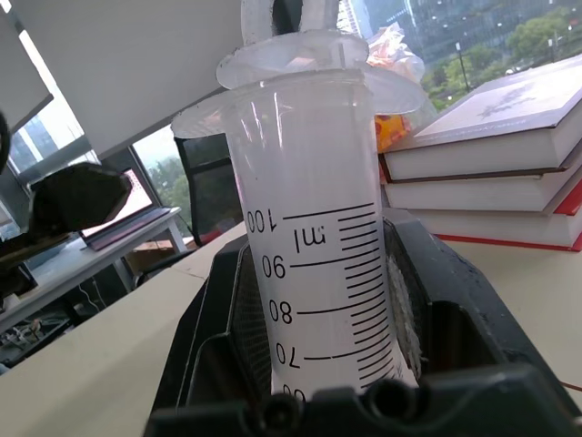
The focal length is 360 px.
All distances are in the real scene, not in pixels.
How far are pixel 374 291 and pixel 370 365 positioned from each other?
1.8 centimetres

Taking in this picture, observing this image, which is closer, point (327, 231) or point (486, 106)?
point (327, 231)

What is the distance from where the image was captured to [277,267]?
0.260 feet

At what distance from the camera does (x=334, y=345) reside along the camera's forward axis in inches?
3.16

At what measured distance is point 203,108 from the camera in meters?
0.09

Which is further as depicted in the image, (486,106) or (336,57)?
(486,106)

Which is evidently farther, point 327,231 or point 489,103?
point 489,103

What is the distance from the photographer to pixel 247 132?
79 millimetres

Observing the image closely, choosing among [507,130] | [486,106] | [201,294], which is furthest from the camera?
[486,106]

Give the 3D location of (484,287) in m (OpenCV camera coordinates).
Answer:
(0.036, 0.013, 0.064)

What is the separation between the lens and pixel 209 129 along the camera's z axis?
0.09 m

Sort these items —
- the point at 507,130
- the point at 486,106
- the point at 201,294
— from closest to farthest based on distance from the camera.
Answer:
the point at 201,294 → the point at 507,130 → the point at 486,106

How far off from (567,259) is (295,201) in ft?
0.99

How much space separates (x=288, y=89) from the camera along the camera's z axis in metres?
0.07

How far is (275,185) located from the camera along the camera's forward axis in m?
0.08

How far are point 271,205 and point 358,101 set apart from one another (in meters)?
0.03

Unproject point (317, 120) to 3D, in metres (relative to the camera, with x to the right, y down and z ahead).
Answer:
(0.007, -0.020, 0.074)

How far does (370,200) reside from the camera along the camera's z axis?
0.08 m

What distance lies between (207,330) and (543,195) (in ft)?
1.05

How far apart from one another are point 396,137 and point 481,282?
400 millimetres

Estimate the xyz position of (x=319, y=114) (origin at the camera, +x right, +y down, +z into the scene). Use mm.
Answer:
(7, -21, 74)

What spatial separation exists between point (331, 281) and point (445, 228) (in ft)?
1.12

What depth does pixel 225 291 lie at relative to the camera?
0.236ft
